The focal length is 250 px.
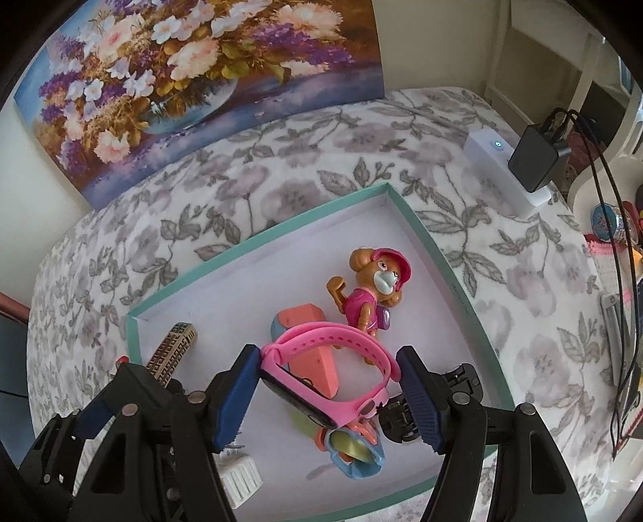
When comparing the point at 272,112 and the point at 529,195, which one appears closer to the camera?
the point at 529,195

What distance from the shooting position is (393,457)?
5.93 inches

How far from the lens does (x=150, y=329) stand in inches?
8.65

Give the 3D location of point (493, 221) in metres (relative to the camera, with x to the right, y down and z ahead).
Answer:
(0.170, -0.062, 0.204)

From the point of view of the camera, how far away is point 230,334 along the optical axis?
8.02 inches

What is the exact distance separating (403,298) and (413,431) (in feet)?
0.337

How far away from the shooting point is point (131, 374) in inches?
4.39

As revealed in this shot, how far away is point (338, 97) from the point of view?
0.936ft

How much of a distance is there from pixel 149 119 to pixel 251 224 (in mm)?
270

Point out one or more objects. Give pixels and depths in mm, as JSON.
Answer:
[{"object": "white plug", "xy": [238, 479], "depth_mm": 131}, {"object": "small black clip", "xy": [397, 418], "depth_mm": 142}, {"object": "patterned lighter", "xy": [172, 349], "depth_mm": 176}, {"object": "pink smartwatch", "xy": [326, 372], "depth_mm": 162}, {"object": "pink cap", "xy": [405, 267], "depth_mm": 166}]

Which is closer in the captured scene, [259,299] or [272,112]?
[259,299]

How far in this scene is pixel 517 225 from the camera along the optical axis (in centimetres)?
19.8

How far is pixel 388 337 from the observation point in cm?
18.3

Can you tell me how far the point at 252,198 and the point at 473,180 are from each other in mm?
249

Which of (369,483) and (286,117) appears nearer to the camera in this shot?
(369,483)

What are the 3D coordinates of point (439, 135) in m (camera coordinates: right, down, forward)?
(0.144, -0.187, 0.250)

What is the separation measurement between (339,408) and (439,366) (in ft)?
0.366

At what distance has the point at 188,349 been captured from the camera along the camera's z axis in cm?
20.5
